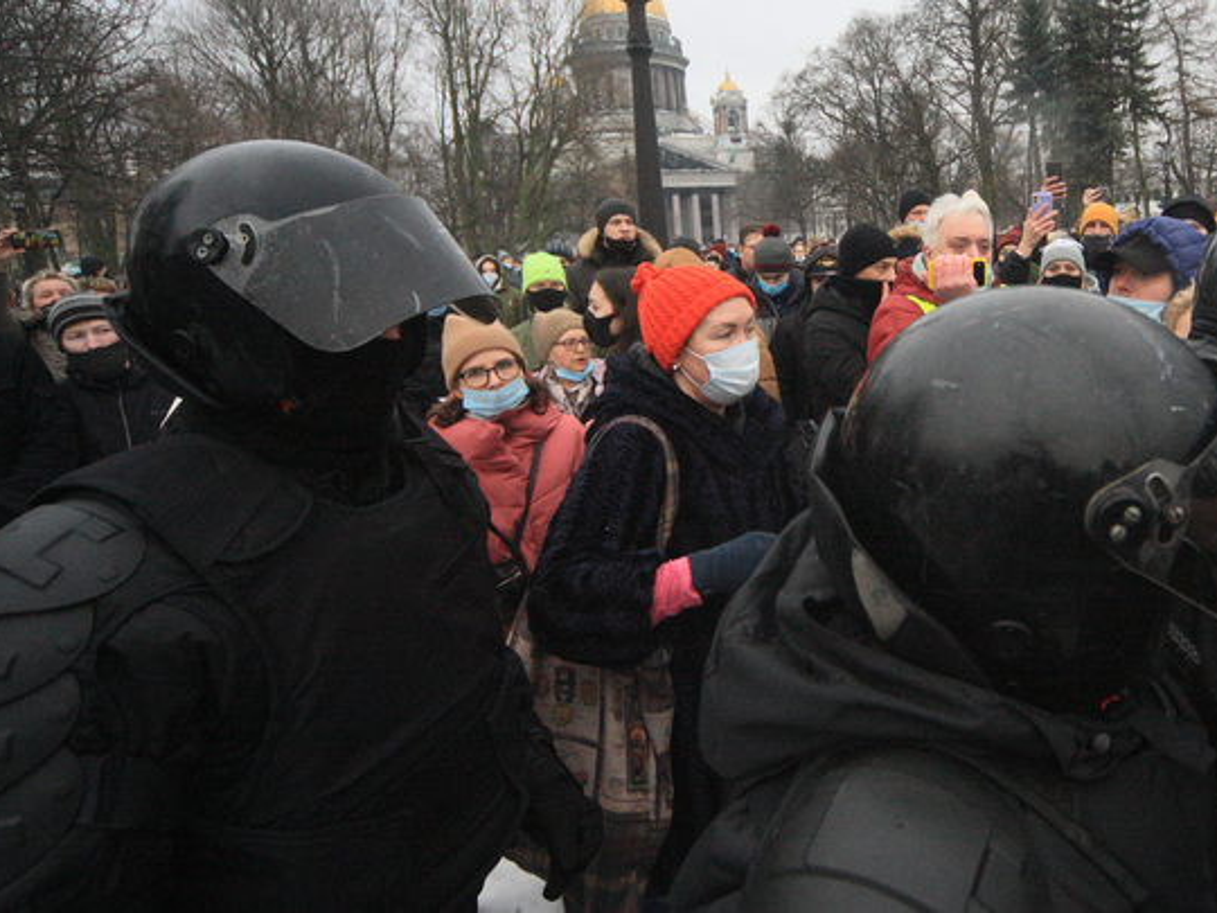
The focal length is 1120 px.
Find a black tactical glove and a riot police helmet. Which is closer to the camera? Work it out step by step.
Black tactical glove: pixel (560, 821), depth ≈ 114.5 cm
Riot police helmet: pixel (1076, 494), depth ≈ 69.6 cm
Compare the depths: 69.6 < 114.5
Answer: riot police helmet
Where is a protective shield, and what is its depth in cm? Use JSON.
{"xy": [345, 269], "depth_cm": 91.3}
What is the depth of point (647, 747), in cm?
135.7
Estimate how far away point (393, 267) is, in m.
0.935
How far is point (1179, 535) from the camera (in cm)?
71.3
